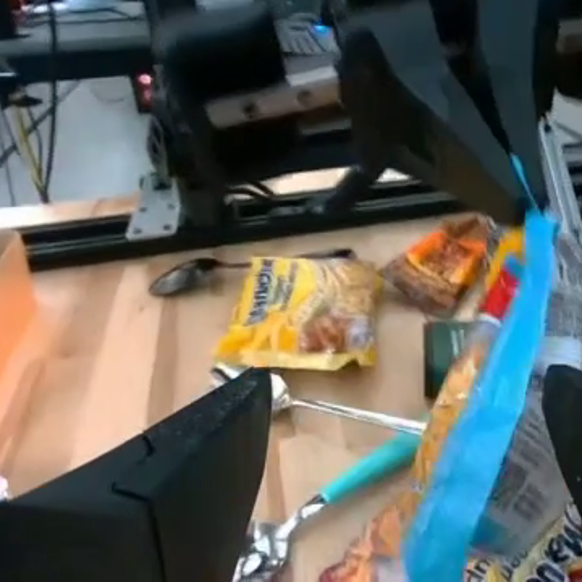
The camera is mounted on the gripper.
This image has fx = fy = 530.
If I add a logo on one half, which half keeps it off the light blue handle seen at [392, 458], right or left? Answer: left
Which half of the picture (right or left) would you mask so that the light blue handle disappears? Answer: right
